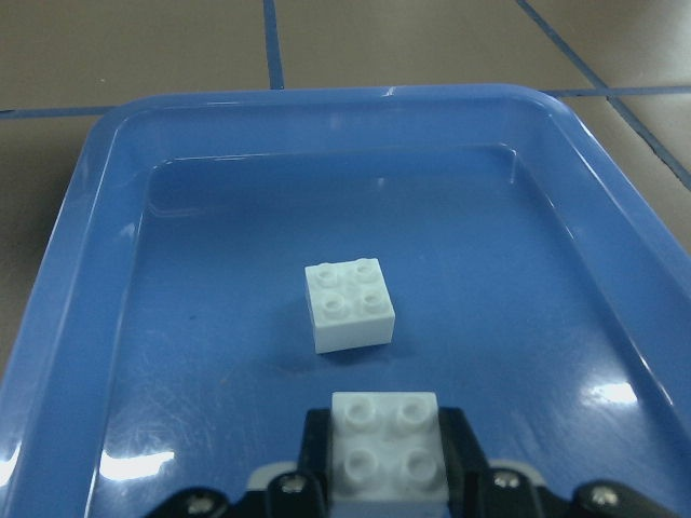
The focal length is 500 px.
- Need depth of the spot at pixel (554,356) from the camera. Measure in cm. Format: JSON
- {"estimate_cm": 21.4}
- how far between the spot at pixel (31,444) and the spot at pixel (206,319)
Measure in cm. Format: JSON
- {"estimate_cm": 8.1}
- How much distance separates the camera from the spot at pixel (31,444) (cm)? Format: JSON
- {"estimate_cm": 15.3}
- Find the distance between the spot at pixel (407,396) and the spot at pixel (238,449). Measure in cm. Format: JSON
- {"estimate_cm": 7.3}
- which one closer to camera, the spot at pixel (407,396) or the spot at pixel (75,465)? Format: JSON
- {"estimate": "spot at pixel (407,396)"}
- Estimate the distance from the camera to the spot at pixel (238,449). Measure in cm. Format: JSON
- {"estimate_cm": 18.2}
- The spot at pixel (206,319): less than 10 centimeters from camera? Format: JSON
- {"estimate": false}
